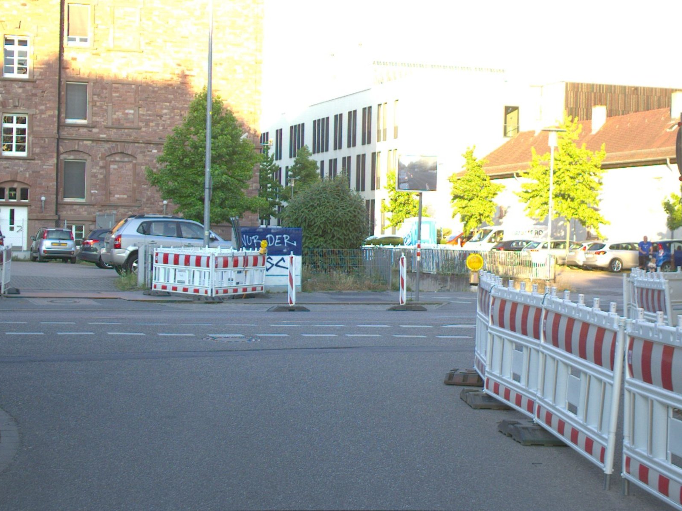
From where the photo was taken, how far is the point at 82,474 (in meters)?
10.0

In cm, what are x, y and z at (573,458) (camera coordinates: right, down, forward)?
(174, 151, 1096)

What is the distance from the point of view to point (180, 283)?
34.1 m

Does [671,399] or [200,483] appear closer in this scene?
[671,399]

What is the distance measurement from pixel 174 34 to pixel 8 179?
1100cm

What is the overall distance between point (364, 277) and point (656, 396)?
31245 mm

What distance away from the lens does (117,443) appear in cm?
1146

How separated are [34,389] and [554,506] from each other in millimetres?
7083

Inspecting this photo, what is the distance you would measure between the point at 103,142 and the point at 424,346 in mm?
53617

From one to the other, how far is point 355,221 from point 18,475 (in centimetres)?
2949

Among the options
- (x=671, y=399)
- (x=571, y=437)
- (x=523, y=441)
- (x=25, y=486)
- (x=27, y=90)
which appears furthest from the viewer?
(x=27, y=90)

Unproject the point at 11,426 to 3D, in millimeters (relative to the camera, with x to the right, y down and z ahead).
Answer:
(-2749, 1414, 12170)

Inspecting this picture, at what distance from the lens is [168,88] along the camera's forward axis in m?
73.0

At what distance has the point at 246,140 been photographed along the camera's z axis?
66.4 m

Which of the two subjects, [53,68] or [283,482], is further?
[53,68]

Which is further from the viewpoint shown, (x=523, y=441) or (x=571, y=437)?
(x=523, y=441)

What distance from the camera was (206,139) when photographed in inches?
2894

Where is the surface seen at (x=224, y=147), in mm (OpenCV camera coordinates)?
(-5211, -4813, 65325)

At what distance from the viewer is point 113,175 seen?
72.2 m

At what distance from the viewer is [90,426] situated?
12.2m

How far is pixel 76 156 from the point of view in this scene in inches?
2822

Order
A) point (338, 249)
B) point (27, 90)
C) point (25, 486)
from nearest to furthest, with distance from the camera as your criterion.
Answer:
point (25, 486), point (338, 249), point (27, 90)

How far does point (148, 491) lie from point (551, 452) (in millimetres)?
3330
